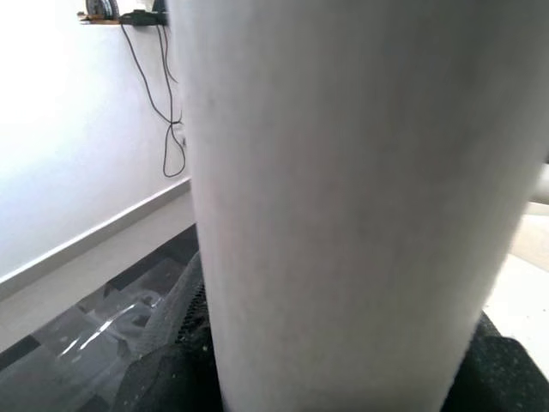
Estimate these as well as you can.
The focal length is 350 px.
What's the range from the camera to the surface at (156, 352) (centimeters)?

Roughly 6.1 cm from the viewpoint.

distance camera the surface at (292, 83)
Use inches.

Maybe 1.5 in.

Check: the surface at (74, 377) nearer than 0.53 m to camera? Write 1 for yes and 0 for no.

0

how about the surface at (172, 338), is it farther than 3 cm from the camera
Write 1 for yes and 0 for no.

1

